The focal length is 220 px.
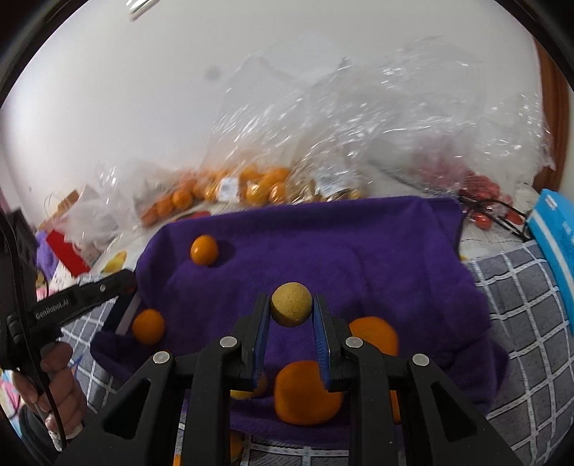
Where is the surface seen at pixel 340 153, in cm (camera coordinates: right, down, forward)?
(5.7, -10.8, 24.0)

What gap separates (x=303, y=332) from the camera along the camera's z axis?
0.523ft

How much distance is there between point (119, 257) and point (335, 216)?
0.37 meters

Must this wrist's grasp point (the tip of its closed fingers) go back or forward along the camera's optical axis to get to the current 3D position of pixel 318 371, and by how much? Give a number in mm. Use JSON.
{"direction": "back", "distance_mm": 24}

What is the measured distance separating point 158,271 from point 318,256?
190 mm

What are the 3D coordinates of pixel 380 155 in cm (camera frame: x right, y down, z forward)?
(9.9, -9.9, 21.6)

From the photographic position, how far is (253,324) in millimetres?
89

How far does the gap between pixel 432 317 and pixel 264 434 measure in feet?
0.46

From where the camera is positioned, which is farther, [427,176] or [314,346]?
[427,176]

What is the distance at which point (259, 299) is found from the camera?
0.11 m

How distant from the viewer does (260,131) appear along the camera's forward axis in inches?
11.54

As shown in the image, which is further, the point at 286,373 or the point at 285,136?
the point at 285,136

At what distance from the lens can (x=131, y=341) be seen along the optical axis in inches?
6.73

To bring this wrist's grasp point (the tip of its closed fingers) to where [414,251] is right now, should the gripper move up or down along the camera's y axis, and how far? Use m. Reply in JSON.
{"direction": "up", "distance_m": 0.030}

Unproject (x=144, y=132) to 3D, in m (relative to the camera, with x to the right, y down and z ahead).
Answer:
(-0.330, -0.252, 0.366)

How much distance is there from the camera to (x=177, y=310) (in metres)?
0.20

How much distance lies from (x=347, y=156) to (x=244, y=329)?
0.22 m

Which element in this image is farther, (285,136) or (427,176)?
(285,136)

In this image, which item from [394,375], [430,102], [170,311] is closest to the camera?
[394,375]

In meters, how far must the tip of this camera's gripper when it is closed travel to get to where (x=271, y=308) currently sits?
0.02

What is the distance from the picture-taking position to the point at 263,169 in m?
0.32

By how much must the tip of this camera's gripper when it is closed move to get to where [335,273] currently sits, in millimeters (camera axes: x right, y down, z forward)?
(39, -11, 65)

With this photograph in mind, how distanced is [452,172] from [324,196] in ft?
0.53

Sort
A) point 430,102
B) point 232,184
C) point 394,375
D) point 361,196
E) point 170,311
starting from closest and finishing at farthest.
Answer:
point 394,375, point 430,102, point 170,311, point 361,196, point 232,184

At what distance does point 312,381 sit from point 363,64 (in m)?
0.38

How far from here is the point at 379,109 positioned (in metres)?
0.19

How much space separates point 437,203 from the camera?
206 mm
